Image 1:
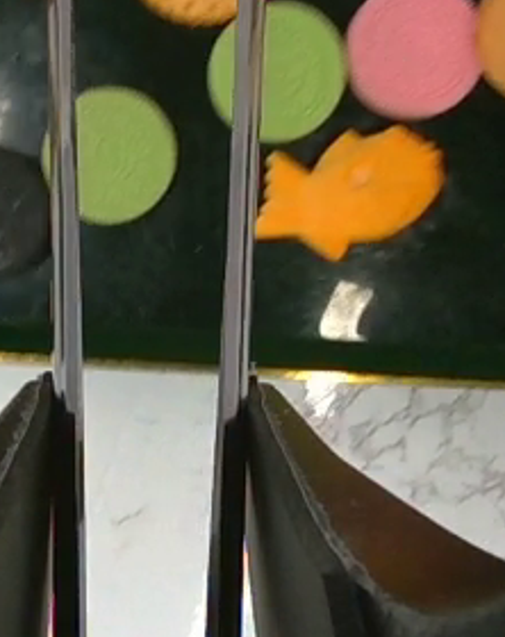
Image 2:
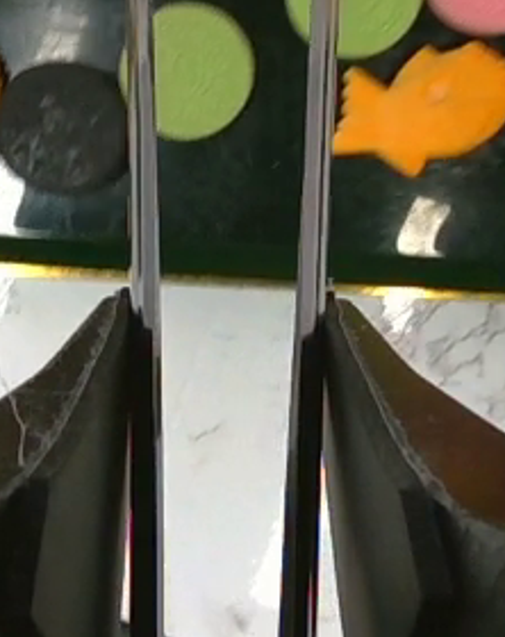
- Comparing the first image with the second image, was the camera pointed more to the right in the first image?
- Yes.
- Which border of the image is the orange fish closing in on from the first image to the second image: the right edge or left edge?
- Right edge.
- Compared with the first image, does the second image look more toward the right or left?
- Left.
